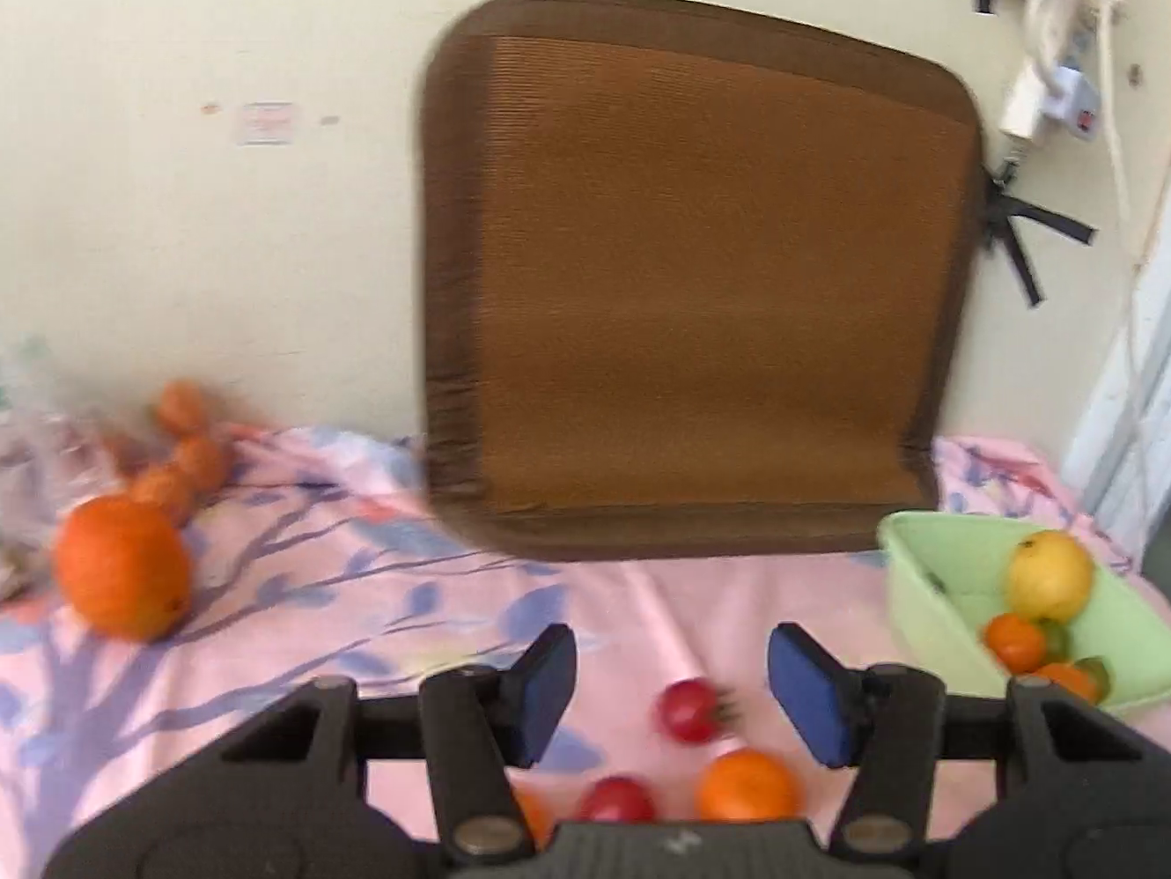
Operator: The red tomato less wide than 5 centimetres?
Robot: yep
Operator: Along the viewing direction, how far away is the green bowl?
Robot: roughly 33.2 centimetres
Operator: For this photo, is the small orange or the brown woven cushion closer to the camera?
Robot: the small orange
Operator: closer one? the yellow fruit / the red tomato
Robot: the red tomato
